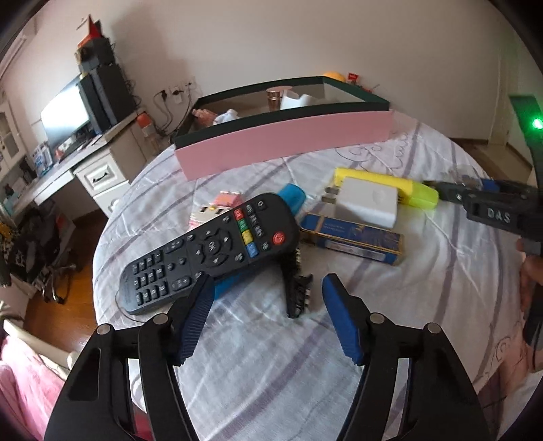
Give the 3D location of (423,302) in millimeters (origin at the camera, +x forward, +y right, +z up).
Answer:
(100, 102, -52)

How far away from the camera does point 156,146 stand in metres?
1.006

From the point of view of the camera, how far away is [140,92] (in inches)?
37.52

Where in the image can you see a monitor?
(64,115)

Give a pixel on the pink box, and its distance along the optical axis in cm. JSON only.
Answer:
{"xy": [285, 142], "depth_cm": 23.1}

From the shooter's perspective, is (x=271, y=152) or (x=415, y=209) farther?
(x=271, y=152)

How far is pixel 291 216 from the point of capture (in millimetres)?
121

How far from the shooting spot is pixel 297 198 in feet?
0.474

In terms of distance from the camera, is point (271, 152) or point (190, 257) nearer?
point (190, 257)

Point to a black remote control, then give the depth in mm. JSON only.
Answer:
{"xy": [210, 251], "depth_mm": 124}

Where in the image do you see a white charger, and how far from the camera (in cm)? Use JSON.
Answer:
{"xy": [368, 202], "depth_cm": 14.5}

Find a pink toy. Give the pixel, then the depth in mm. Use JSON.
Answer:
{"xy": [217, 207], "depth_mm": 160}

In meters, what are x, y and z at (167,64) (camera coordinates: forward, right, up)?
(0.876, -0.590, 0.950)

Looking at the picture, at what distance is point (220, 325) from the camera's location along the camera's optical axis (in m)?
0.118

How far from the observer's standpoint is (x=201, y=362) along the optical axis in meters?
0.101

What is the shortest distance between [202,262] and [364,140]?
9.58 inches

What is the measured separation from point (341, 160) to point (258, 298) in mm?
176

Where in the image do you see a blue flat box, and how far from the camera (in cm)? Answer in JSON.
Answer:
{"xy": [353, 239], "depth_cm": 13.3}

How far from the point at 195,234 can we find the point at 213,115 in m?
0.243

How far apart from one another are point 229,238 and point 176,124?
52.93 inches

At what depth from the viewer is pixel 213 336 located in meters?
0.113

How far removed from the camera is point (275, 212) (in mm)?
124

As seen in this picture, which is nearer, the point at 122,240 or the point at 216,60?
the point at 122,240
